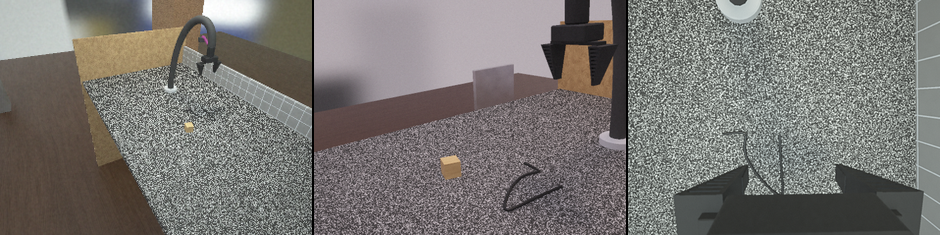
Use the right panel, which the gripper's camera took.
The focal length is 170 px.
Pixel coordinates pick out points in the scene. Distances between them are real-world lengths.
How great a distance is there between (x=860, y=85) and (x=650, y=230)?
58.5cm

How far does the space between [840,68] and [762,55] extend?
171mm

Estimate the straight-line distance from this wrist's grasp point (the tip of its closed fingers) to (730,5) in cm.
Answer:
33.3

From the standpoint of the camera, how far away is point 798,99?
14.69 inches

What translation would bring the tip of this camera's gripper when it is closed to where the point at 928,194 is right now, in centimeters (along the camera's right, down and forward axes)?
(31.2, 11.7, 21.2)

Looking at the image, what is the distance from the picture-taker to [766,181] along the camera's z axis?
0.39 m

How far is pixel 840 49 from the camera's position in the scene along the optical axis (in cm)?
36.4

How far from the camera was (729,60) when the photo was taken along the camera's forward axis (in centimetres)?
35.8

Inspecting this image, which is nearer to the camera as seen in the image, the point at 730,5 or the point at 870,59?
the point at 730,5

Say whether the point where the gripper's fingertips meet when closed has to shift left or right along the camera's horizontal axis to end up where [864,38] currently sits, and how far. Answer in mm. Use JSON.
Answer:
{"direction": "right", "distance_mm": 164}

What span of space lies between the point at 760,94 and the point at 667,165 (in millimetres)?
262

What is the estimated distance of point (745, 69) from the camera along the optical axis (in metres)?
0.36

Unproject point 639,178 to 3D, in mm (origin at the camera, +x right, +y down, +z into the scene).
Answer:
(-326, 137, 380)

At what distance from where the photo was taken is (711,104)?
36.7 centimetres

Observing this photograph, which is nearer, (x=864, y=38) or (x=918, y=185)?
(x=864, y=38)

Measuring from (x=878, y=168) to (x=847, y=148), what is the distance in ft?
0.30

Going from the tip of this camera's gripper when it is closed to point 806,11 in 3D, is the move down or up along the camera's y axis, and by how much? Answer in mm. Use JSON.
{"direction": "up", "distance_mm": 273}

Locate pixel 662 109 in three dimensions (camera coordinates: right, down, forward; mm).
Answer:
(-261, -17, 364)

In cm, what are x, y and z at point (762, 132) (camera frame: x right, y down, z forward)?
(-4.9, 3.3, 37.9)

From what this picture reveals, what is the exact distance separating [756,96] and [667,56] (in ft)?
0.66

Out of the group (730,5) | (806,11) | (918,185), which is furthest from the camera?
(918,185)

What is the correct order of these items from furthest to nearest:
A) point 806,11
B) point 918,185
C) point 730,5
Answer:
1. point 918,185
2. point 806,11
3. point 730,5

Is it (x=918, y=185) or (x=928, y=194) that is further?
(x=918, y=185)

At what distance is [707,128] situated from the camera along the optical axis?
0.37m

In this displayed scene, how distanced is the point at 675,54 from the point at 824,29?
317 mm

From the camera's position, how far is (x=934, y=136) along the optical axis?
13.60 inches

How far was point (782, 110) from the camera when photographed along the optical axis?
1.229 ft
